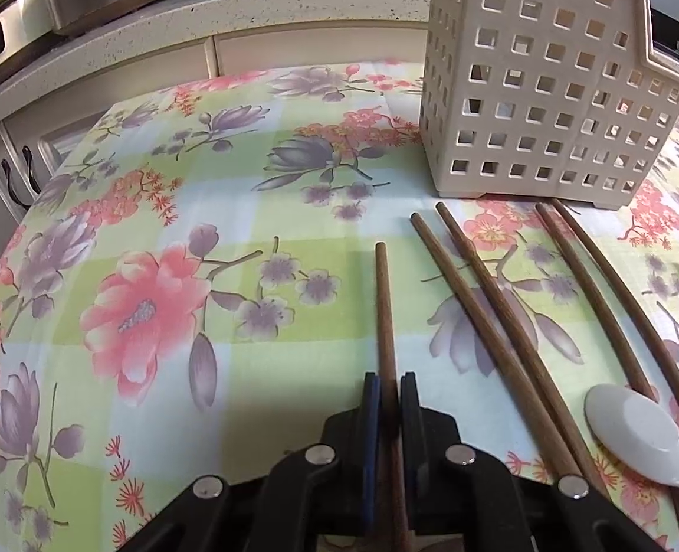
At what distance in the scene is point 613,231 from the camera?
0.178m

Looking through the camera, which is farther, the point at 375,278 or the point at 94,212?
the point at 94,212

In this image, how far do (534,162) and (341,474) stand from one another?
177 millimetres

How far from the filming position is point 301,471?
6.8 cm

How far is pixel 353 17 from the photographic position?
0.290 metres

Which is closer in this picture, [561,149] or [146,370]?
[146,370]

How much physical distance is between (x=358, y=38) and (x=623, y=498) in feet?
1.367

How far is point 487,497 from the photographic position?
5.5 cm

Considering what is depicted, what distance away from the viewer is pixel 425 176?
21.0 cm

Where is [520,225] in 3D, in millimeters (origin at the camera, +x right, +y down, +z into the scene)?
(98, -29, 181)

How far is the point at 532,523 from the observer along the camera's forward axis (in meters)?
0.053

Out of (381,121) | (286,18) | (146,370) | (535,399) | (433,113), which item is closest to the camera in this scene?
(535,399)

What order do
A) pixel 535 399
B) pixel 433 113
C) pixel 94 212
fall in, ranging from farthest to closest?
pixel 94 212 > pixel 433 113 > pixel 535 399

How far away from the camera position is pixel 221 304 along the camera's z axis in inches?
6.22

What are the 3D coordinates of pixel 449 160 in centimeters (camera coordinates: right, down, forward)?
(5.4, -6.0, 17.4)

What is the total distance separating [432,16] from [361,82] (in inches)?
5.94

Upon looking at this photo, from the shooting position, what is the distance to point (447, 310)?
0.150m

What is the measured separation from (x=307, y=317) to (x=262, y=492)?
0.093 meters

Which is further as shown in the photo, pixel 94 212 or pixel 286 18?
pixel 286 18

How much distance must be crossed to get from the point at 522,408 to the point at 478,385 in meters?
0.020

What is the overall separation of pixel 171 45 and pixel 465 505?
44.0 centimetres

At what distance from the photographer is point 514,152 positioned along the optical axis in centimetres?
16.5

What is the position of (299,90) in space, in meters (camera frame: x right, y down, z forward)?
(-0.041, -0.170, 0.304)
